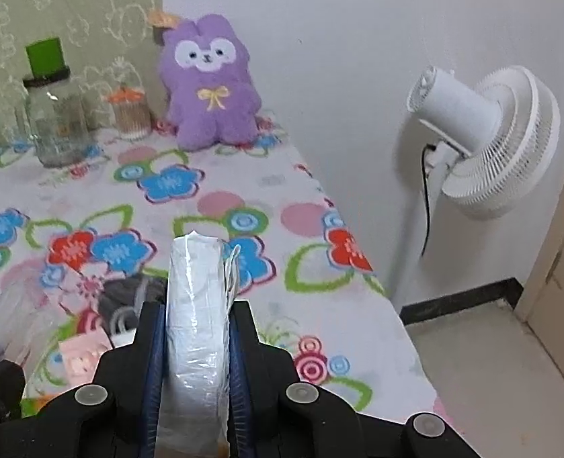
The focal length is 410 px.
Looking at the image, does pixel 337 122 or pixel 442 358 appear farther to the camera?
pixel 442 358

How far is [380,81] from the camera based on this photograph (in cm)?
75.7

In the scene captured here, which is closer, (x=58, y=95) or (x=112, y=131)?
(x=58, y=95)

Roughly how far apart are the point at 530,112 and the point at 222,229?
515 mm

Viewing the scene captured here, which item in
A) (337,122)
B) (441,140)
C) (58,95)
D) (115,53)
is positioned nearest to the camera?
(58,95)

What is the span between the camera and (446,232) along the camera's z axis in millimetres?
1060

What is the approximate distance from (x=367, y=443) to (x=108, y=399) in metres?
0.053

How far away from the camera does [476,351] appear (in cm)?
116.9

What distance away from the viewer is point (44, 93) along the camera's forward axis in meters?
0.479

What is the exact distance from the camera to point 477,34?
0.745 m

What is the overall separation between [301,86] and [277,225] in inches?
15.35

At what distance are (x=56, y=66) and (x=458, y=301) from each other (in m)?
1.267

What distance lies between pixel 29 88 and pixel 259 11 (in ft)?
1.285

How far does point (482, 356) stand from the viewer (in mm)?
1152

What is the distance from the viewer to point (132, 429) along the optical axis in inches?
2.72

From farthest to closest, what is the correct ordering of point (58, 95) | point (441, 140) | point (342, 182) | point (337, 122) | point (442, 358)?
point (442, 358) → point (342, 182) → point (337, 122) → point (441, 140) → point (58, 95)

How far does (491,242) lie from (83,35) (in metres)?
1.170

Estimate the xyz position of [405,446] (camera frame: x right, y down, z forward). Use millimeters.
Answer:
(26, 43, 72)

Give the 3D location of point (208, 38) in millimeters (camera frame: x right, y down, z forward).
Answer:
(-102, -289, 576)

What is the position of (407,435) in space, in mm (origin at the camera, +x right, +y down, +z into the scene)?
(27, 41, 73)

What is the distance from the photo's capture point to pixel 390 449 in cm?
7.3

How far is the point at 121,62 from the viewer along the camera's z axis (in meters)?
0.615

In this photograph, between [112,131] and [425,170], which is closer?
[112,131]
